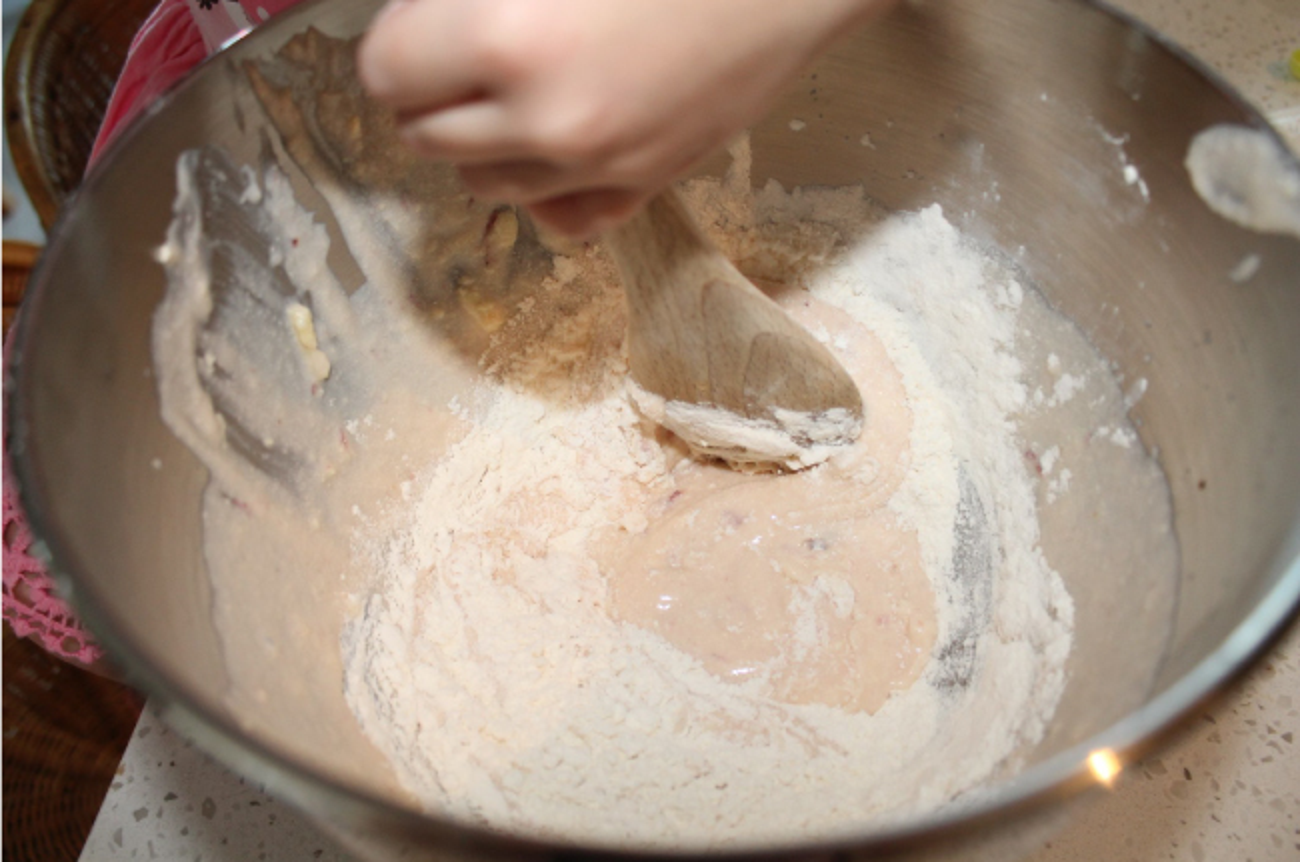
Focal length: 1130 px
Q1. Compute the depth of point column 247, row 437 in camera coordinates. Use mm. Roughly is fine.
A1. approximately 258mm

Q2. Estimate depth: the wooden spoon. Use mm. Roughly is fine.
A2. approximately 294mm

Q3. From the camera, how far is point column 343, row 389 in mm? Roughly is fine.
A3. approximately 288mm

Q4. Any idea how far the wooden spoon at column 725, row 351 is from point column 449, row 703 in mm? Roughly is fine.
A4. approximately 111mm

